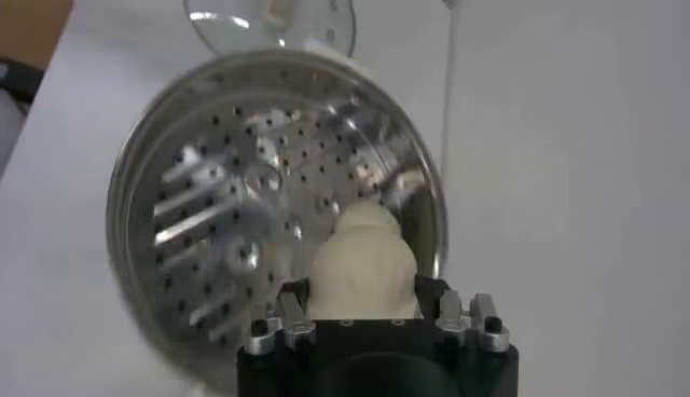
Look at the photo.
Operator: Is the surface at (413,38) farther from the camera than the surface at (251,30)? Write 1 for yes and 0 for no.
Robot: 1
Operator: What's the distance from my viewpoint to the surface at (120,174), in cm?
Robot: 24.0
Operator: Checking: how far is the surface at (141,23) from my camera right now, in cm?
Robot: 47.3
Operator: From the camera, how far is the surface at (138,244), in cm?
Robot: 29.3
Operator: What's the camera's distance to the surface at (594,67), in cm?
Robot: 46.7
